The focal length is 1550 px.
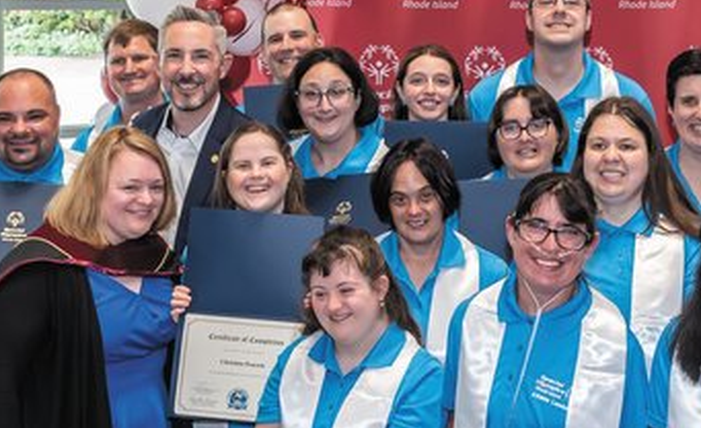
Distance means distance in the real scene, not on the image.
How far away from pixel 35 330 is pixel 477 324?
1026 mm

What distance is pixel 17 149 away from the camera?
4.12 metres

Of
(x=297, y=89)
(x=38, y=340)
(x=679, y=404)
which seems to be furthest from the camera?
(x=297, y=89)

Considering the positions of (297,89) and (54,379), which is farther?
(297,89)

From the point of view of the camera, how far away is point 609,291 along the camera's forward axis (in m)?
3.36

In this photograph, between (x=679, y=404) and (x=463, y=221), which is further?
(x=463, y=221)

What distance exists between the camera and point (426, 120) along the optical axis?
14.5ft

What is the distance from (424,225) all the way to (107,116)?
185 cm

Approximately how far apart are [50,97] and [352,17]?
9.57ft

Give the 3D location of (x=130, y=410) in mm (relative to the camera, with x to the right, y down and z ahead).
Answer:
(-510, 458, 3649)

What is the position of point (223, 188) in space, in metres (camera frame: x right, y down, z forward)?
(-0.30, -0.06, 3.76)

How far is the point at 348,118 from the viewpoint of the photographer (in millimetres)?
4215

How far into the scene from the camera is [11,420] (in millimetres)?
3442

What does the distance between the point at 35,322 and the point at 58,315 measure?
5 centimetres

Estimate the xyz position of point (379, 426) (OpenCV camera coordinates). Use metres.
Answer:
(0.06, 0.42, 3.05)

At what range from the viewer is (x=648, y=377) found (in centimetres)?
304

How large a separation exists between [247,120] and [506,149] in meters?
0.71

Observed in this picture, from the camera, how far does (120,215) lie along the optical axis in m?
3.54

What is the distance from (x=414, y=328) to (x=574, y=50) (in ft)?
5.91

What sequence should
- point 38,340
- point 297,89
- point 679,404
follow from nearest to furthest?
point 679,404
point 38,340
point 297,89

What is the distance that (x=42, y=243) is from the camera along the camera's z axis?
3.49 metres

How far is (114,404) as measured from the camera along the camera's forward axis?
3.64 m

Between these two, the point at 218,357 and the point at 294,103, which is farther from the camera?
the point at 294,103
